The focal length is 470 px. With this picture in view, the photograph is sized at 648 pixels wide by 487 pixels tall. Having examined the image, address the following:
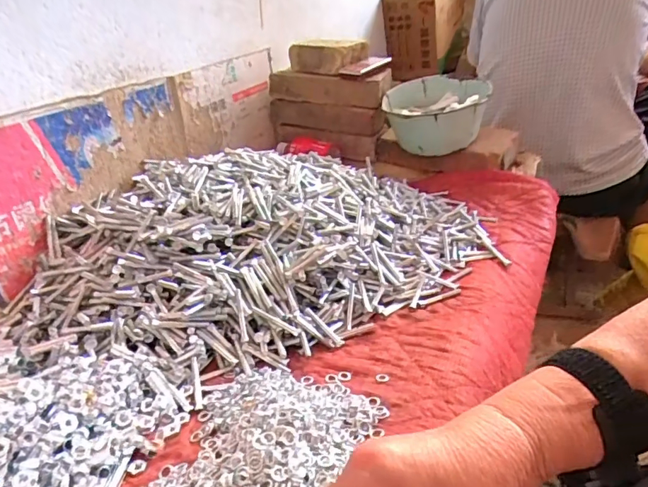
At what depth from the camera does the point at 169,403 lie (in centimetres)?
44.7

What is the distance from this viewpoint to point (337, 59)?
2.926 feet

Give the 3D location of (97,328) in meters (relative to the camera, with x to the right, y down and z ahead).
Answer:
(-0.237, 0.089, 0.490)

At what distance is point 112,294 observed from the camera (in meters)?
0.512

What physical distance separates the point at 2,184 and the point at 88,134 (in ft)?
0.428

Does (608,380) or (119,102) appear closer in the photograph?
(608,380)

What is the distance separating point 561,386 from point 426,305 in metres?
0.307

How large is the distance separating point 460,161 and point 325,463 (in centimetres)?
62.7

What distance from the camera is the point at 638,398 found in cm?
25.0

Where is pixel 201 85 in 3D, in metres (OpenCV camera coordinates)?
(-0.211, -0.272, 0.805)

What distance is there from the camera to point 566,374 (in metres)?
0.263

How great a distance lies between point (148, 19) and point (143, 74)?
0.254 ft

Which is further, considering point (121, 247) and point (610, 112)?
point (610, 112)

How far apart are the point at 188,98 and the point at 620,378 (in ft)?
2.384

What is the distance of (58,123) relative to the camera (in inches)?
23.01

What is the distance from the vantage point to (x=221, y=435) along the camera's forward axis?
410 mm

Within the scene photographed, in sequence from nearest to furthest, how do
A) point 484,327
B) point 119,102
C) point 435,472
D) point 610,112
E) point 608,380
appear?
point 435,472 → point 608,380 → point 484,327 → point 119,102 → point 610,112

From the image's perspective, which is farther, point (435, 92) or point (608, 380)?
point (435, 92)

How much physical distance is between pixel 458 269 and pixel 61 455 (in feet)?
1.599

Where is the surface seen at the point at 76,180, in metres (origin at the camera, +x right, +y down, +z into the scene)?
(-0.329, -0.083, 0.621)

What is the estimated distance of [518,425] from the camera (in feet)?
0.795

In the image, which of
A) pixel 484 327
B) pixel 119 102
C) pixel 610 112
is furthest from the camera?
pixel 610 112

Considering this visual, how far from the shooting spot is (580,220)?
1.047 meters
